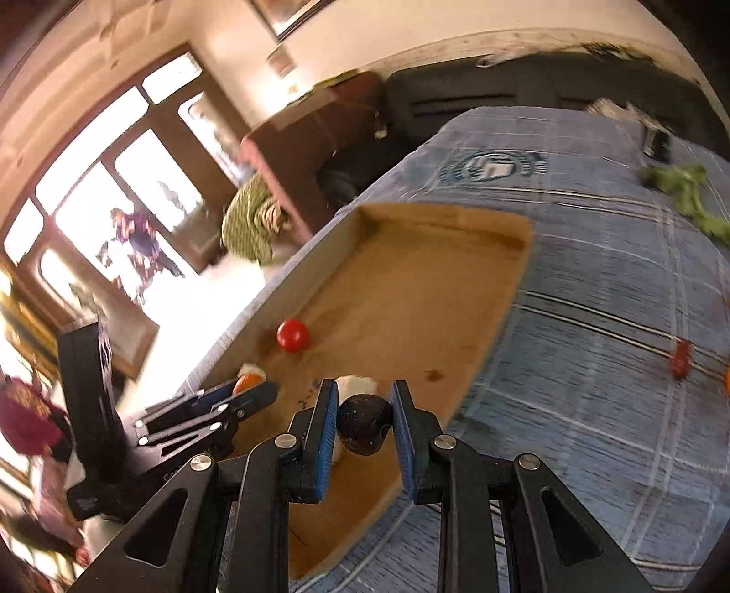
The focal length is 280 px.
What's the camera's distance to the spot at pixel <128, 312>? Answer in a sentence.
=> The depth at the spot at pixel <128, 312> is 235 cm.
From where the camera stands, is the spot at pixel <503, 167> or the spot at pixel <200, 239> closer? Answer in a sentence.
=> Looking at the spot at pixel <503, 167> and the spot at pixel <200, 239>, the camera sits closer to the spot at pixel <503, 167>.
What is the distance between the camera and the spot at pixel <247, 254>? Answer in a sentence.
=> From the lens, the spot at pixel <247, 254> is about 207 cm away.
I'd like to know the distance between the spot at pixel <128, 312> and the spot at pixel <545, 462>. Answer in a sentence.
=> The segment joining the spot at pixel <128, 312> and the spot at pixel <545, 462> has a length of 351 cm.
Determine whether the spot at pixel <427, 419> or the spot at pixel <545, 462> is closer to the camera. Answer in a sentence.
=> Measured from the camera, the closer of the spot at pixel <427, 419> and the spot at pixel <545, 462> is the spot at pixel <427, 419>.
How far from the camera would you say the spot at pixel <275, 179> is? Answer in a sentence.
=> The range from the camera to the spot at pixel <275, 179> is 128 cm.
